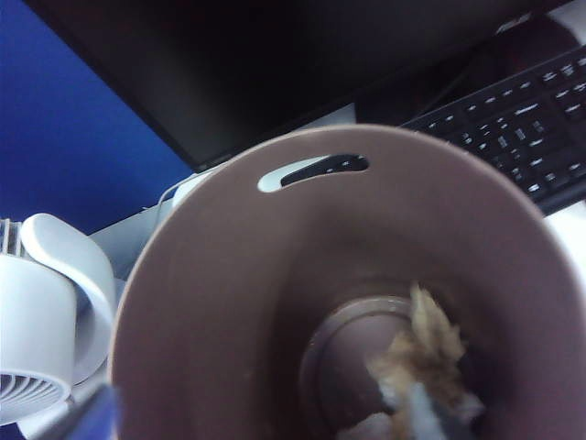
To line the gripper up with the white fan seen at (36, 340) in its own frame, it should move 21 centimetres to the left and 17 centimetres down.
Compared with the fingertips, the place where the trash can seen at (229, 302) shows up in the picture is higher.
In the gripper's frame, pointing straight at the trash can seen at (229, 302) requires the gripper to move down.
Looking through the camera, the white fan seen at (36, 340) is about 34 centimetres away.
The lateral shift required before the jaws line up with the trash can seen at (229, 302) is 4 centimetres to the left.
